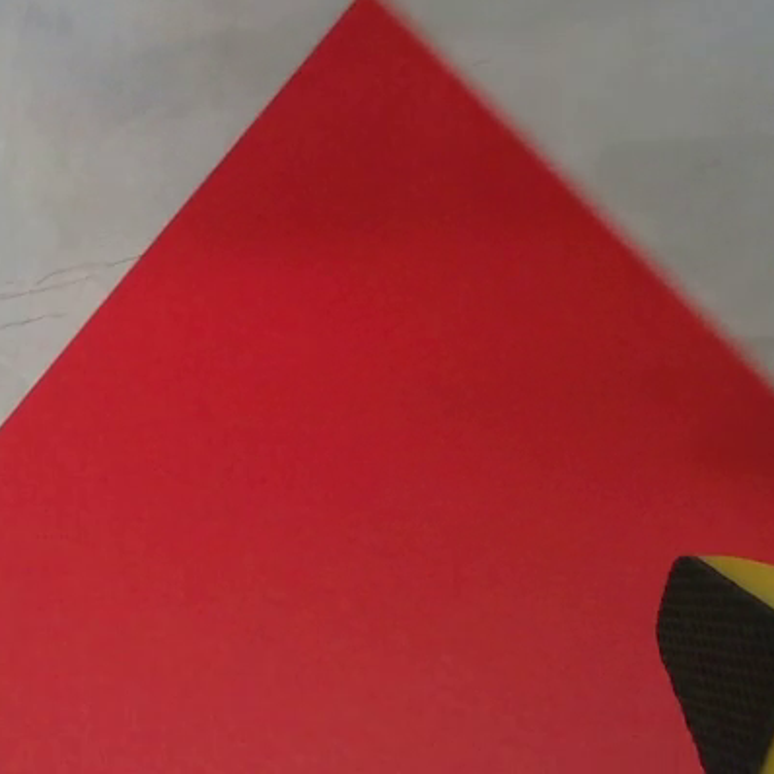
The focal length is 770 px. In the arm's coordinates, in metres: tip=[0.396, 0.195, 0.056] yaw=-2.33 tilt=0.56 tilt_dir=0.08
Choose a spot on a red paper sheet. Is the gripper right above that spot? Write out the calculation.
Red paper sheet: at (345, 502)
Spot straight below the gripper: (393, 491)
Offset right in the picture ≈ -0.009 m
Offset up in the picture ≈ -0.003 m
Picture right, in the arm's axes = (cos(yaw), sin(yaw)) = (cos(-2.33), sin(-2.33)) = (-0.688, -0.725)
Picture up, in the arm's axes = (-sin(yaw), cos(yaw)) = (0.725, -0.688)
Move = offset right * picture right + offset up * picture up = -0.009 * (-0.688, -0.725) + (-0.003) * (0.725, -0.688) = (0.004, 0.009) m
Target = tip + move = (0.396, 0.195) + (0.004, 0.009) = (0.400, 0.204) m
Distance to move = sqrt(0.004^2 + 0.009^2) = 0.010 m
Lined up (within 0.02 m)? 0.010 < 0.02, so yes
